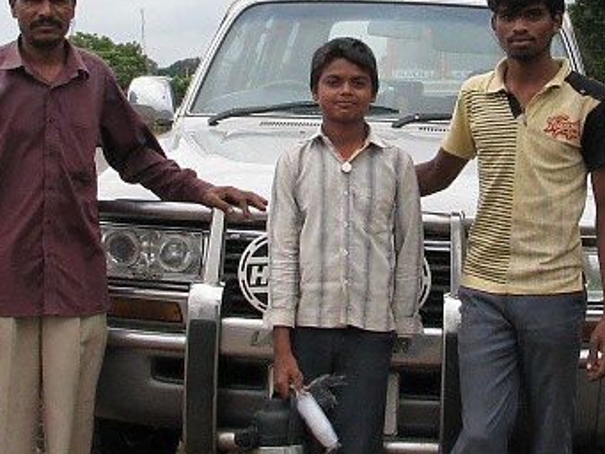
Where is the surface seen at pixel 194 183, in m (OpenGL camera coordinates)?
(-0.32, 0.13, -3.78)

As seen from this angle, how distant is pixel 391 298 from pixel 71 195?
3.16ft

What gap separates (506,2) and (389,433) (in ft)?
4.15

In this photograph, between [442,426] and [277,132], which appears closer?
[442,426]

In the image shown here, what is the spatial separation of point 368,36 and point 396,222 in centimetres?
190

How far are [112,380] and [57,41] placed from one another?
1024 millimetres

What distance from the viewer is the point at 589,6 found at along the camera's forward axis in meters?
44.3

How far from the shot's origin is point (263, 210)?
3.69m

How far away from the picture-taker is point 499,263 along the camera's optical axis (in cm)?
342

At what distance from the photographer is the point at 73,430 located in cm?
374

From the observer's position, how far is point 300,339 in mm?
3453

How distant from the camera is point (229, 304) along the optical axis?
3681 mm

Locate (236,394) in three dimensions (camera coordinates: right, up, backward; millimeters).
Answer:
(-187, -477, -3654)

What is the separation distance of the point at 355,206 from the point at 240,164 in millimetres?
835

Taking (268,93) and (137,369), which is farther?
(268,93)

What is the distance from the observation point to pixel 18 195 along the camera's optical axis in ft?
11.8

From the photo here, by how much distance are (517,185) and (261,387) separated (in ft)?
3.08

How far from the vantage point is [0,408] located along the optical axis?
12.0 feet

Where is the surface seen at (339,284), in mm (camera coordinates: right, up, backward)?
(101, -154, -3407)

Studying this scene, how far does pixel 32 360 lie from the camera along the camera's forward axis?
367 centimetres
